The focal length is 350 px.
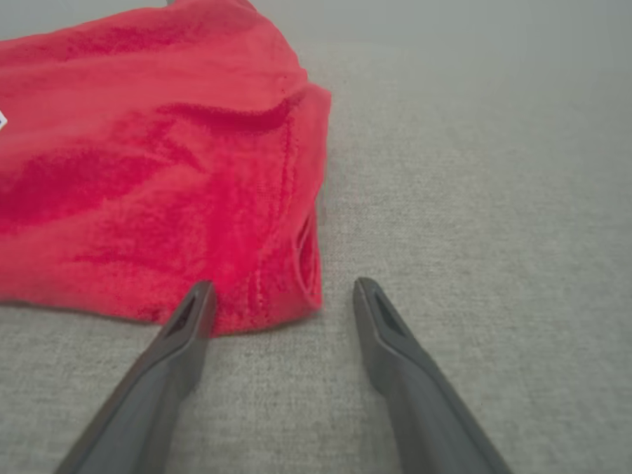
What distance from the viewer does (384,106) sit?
0.180 meters

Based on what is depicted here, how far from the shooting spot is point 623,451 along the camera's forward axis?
8.0 centimetres

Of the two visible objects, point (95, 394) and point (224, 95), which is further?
point (224, 95)

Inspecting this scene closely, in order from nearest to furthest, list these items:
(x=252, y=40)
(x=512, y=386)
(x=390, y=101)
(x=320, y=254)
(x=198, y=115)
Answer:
(x=512, y=386)
(x=320, y=254)
(x=198, y=115)
(x=390, y=101)
(x=252, y=40)

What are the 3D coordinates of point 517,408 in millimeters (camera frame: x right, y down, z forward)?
(47, 41, 84)

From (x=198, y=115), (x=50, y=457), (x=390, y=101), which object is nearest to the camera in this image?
(x=50, y=457)

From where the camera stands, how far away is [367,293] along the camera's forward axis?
95 mm

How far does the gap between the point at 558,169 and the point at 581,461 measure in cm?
11.2

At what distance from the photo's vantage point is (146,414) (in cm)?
5.9

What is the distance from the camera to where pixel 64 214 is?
0.115 meters

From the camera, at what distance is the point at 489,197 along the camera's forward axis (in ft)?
0.440

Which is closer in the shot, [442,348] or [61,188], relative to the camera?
[442,348]

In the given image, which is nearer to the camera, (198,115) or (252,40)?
(198,115)

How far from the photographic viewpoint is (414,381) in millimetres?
71

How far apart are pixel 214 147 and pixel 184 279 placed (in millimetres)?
57

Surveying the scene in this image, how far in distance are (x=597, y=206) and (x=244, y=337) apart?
13.5cm

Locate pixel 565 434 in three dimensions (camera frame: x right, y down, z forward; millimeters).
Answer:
(57, 45, 81)

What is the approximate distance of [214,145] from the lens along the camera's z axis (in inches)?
5.32

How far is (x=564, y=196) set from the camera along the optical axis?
13.8 cm

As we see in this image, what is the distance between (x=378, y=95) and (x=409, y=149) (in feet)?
0.170

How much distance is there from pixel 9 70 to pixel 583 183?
10.86 inches

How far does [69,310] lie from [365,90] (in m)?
0.171

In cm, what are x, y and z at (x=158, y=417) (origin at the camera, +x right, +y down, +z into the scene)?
(-3.0, 3.4, 6.1)
